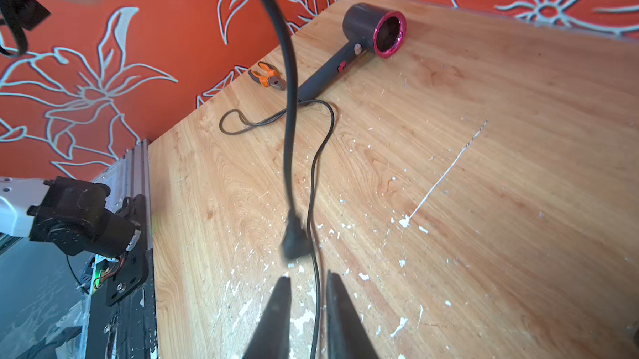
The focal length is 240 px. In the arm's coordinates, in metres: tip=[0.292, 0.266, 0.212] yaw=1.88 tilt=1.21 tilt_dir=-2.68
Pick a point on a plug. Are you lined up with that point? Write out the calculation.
Plug: at (296, 245)
Where the gripper would land if it went straight down: (382, 339)
Error right in the image: about -0.094 m
Error up in the image: about 0.098 m
Image right, in the arm's axes = (cos(yaw), sin(yaw)) = (cos(1.88), sin(1.88)) = (-0.304, 0.953)
Image up, in the arm's axes = (-sin(yaw), cos(yaw)) = (-0.953, -0.304)
Move = error right * image right + error up * image up = -0.094 * (-0.304, 0.953) + 0.098 * (-0.953, -0.304) = (-0.065, -0.119) m
Goal = tip + move = (0.292, 0.266) + (-0.065, -0.119) = (0.227, 0.147) m
Length of the move = sqrt((-0.065)^2 + (-0.119)^2) = 0.136 m
Lined up (within 0.02 m)? 0.136 >= 0.02, so no
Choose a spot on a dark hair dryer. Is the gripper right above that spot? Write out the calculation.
Dark hair dryer: at (375, 27)
Where the gripper would land if it went straight down: (382, 339)
Error right in the image: about 0.077 m (measured in the arm's xy plane; from this camera angle, the point appears left of the landing spot)
Error up in the image: about 0.414 m
Image right, in the arm's axes = (cos(yaw), sin(yaw)) = (cos(1.88), sin(1.88)) = (-0.304, 0.953)
Image up, in the arm's axes = (-sin(yaw), cos(yaw)) = (-0.953, -0.304)
Move = error right * image right + error up * image up = 0.077 * (-0.304, 0.953) + 0.414 * (-0.953, -0.304) = (-0.418, -0.052) m
Goal = tip + move = (0.292, 0.266) + (-0.418, -0.052) = (-0.126, 0.214) m
Length of the move = sqrt((-0.418)^2 + (-0.052)^2) = 0.421 m
Lined up (within 0.02 m)? 0.421 >= 0.02, so no
